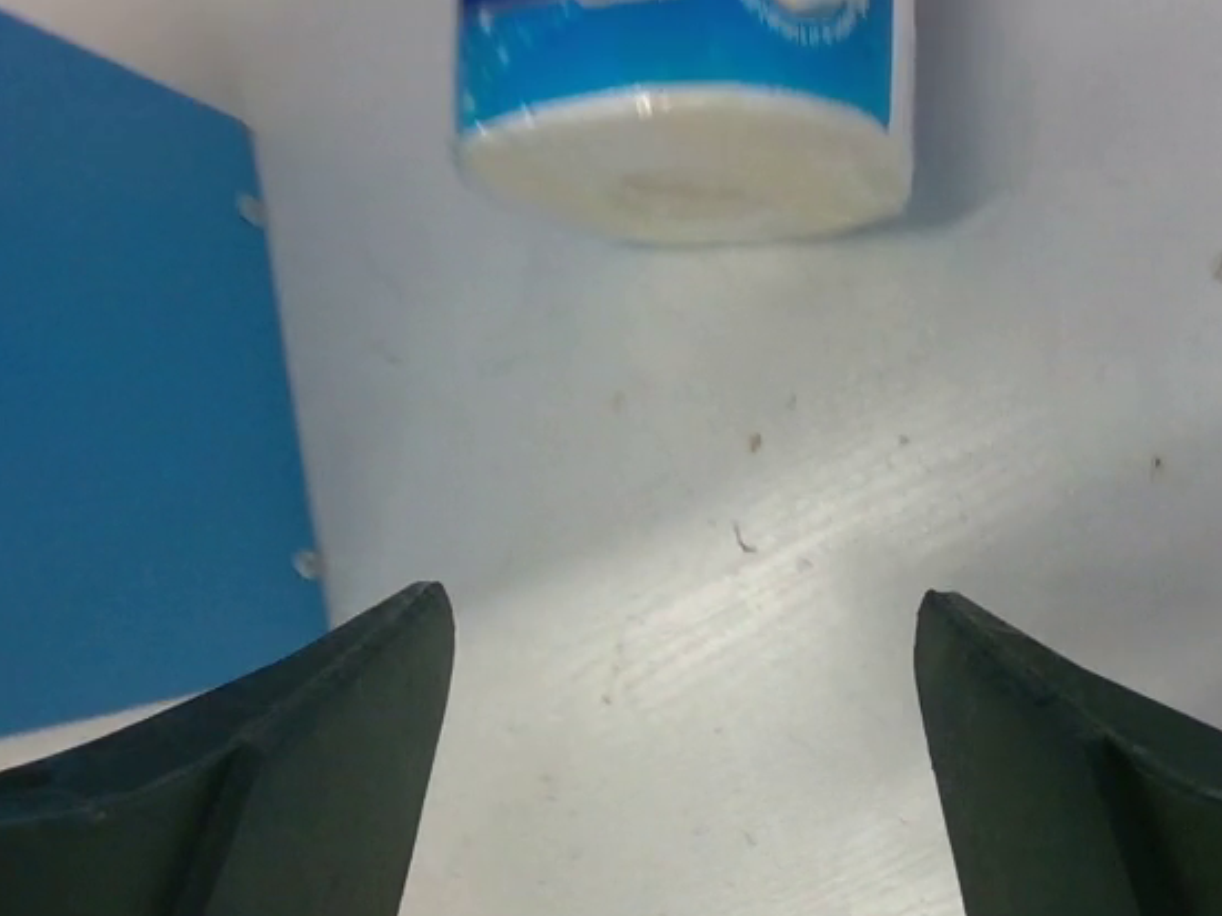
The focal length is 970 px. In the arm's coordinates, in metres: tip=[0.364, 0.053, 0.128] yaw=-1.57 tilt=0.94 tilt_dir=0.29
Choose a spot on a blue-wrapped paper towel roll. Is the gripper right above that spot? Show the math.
Blue-wrapped paper towel roll: pixel (684, 83)
Going straight down, the gripper lands at: (852, 557)
Gap right in the image: about -0.013 m
Gap up in the image: about 0.097 m
Image right, in the arm's axes = (cos(yaw), sin(yaw)) = (cos(-1.57), sin(-1.57)) = (0.001, -1.000)
Image up, in the arm's axes = (-sin(yaw), cos(yaw)) = (1.000, 0.001)
Move = gap right * image right + gap up * image up = -0.013 * (0.001, -1.000) + 0.097 * (1.000, 0.001) = (0.097, 0.013) m
Goal = tip + move = (0.364, 0.053) + (0.097, 0.013) = (0.461, 0.066) m
Distance to move = sqrt(0.097^2 + 0.013^2) = 0.098 m
Lined up (within 0.02 m)? 0.098 >= 0.02, so no
